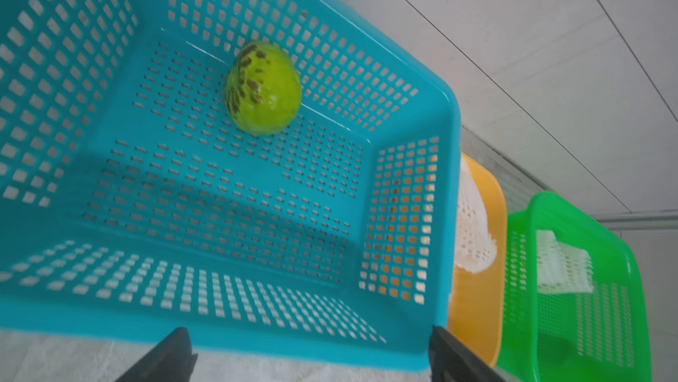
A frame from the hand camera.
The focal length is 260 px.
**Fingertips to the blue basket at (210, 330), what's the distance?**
7 cm

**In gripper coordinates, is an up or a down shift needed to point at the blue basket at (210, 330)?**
down

